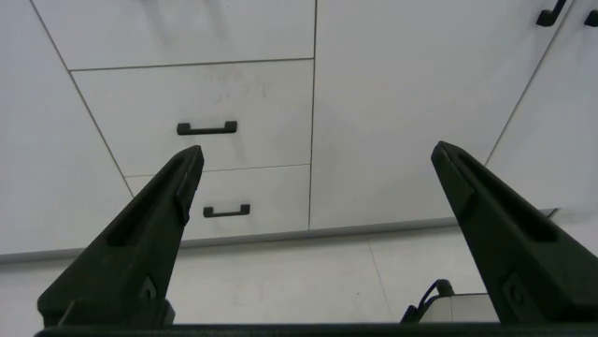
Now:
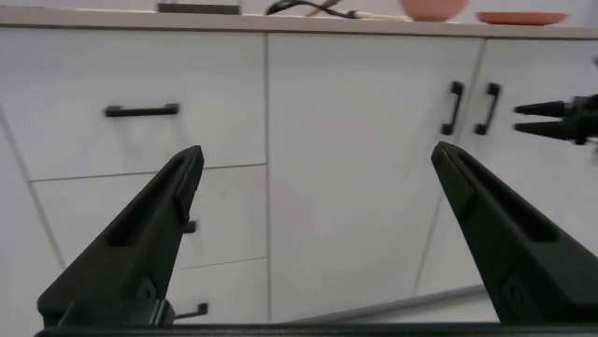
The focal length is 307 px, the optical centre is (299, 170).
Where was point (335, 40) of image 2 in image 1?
out of view
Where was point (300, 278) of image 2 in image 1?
[342, 188]
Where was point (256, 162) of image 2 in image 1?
[302, 56]
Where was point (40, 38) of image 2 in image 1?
out of view
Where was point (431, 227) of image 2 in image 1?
[494, 143]
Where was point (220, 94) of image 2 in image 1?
out of view
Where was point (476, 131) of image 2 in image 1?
[584, 21]
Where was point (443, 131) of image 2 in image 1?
[539, 22]
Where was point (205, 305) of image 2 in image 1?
[247, 206]
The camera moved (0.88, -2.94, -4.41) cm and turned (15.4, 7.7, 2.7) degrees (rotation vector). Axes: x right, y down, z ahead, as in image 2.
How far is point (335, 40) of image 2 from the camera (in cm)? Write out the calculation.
Match in image 1: out of view, so can't triangulate
Estimated depth ≈ 49.0 cm
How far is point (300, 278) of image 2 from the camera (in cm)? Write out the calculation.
Match in image 1: (342, 188)
Lens distortion: small
With the camera's turn undone = (342, 188) rotated by (-15.4, -7.7, -2.7) degrees = (304, 272)
Parallax in y = 272 - 278 = -6 px, too small to triangulate
Estimated depth ≈ 69.9 cm
